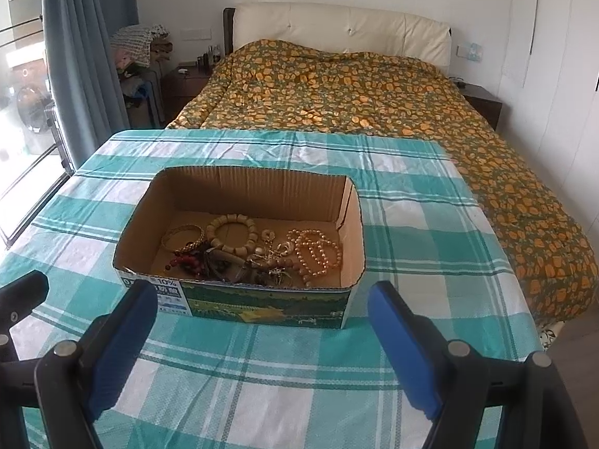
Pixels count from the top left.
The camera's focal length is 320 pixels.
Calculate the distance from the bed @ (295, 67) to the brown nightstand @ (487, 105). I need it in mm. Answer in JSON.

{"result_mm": 1549}

